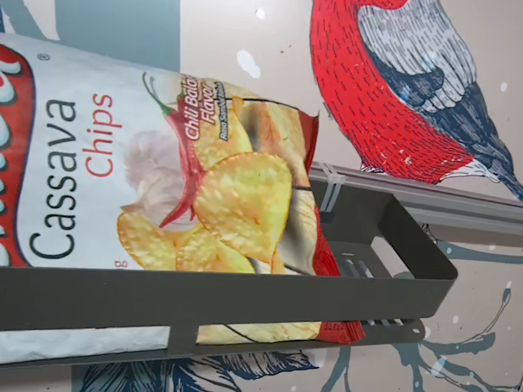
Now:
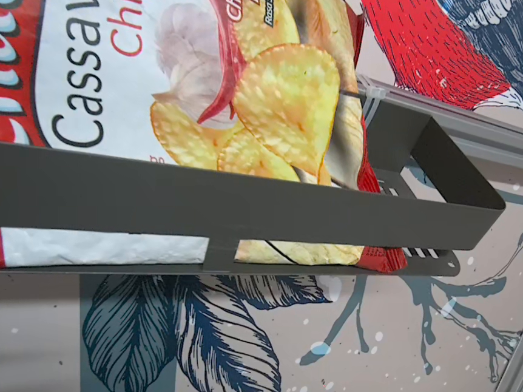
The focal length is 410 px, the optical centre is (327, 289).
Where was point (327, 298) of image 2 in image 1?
[313, 365]
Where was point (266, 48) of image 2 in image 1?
[222, 159]
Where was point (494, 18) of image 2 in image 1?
[450, 102]
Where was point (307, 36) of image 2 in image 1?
[259, 145]
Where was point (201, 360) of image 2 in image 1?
out of view
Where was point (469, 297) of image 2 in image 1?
[459, 354]
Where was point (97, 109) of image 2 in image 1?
[70, 224]
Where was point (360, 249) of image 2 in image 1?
[317, 325]
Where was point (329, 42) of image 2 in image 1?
[280, 147]
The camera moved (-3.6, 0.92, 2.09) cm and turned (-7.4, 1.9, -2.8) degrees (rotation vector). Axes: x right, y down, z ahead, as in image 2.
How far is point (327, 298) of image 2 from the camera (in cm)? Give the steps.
Same point in image 1: (313, 365)
Lens distortion: small
Corrected for the turn = (313, 365) rotated by (7.4, -1.9, 2.8) degrees = (297, 310)
Shift in x = 297 − 327 = -30 px
Pixels from centre = 297 − 327 = -30 px
Depth = (focal length × move right − pixels from centre × move ahead) ÷ shift = (410 × (-3.6) − (-30) × 2.09) ÷ (-30) = (-1476 − (-62.7)) ÷ (-30) = -1413.3 ÷ (-30) = 47.1 cm
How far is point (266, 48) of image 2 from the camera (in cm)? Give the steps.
Same point in image 1: (222, 159)
Lens distortion: small, but non-square pixels can throw off triangulation
Depth ≈ 21.8 cm
